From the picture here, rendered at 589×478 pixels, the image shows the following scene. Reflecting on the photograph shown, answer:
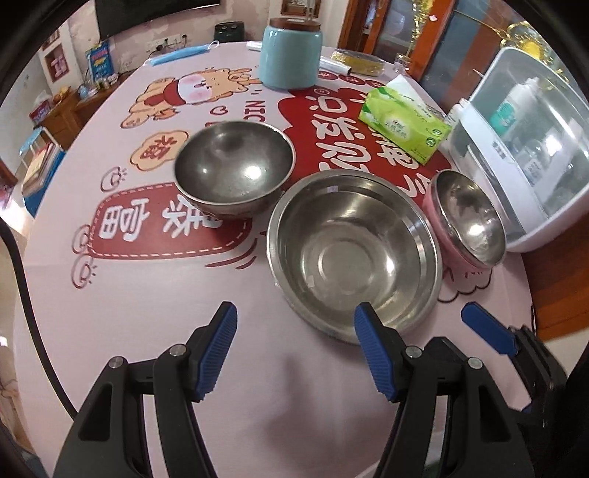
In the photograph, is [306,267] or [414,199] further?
[414,199]

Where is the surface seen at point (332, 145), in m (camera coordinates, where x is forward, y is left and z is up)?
(0.276, -0.053, 0.138)

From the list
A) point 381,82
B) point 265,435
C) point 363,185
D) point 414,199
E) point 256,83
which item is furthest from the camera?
point 381,82

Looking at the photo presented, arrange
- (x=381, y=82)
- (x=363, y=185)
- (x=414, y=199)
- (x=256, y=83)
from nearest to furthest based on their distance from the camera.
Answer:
1. (x=363, y=185)
2. (x=414, y=199)
3. (x=256, y=83)
4. (x=381, y=82)

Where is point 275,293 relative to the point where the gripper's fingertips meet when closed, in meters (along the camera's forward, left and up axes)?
(0.061, 0.015, -0.003)

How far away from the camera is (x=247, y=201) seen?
160 millimetres

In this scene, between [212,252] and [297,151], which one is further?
[297,151]

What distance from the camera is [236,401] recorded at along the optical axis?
0.150 meters

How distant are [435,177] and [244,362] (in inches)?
9.84

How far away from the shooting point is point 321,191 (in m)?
0.189

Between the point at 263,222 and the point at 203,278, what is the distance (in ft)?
0.256

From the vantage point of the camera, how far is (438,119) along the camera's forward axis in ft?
0.851

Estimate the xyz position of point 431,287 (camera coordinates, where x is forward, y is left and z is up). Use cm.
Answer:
(15.9, -11.4, -3.1)

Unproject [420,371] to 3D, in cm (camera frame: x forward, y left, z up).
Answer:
(6.2, -4.5, -4.3)

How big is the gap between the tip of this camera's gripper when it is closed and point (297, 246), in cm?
6.9

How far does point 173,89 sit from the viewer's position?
0.319 meters

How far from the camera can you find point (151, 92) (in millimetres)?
316

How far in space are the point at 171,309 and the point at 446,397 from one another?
0.955ft

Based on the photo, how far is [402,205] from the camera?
0.191 m

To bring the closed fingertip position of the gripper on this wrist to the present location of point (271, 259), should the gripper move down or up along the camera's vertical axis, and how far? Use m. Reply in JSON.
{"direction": "up", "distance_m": 0.028}

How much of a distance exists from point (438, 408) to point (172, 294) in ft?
0.950

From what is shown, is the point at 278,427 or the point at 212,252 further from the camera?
the point at 212,252

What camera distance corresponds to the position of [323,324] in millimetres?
138

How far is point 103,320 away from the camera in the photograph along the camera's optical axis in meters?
0.157

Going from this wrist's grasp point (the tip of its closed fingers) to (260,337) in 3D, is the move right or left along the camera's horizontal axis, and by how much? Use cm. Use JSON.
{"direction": "left", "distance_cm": 2.7}

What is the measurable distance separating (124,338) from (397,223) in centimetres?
28.0

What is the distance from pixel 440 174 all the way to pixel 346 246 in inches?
5.18
